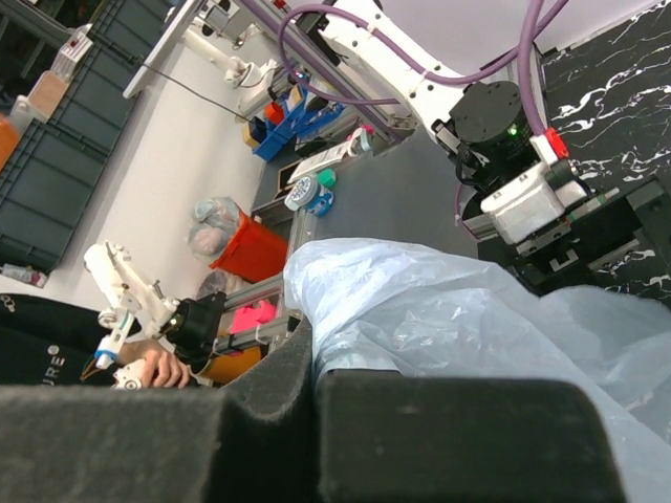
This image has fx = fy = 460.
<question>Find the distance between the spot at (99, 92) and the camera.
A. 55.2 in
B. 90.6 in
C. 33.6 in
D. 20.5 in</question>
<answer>B.</answer>
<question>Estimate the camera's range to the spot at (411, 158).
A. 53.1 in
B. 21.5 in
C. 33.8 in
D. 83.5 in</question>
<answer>C.</answer>
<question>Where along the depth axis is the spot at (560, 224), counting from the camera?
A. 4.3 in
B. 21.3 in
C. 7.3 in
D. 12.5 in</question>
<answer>D.</answer>
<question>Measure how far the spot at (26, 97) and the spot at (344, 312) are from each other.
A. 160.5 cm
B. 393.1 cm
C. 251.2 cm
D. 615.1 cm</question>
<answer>C.</answer>
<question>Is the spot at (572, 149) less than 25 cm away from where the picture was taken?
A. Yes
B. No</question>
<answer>B.</answer>
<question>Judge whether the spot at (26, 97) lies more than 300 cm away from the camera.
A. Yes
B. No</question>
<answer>B.</answer>
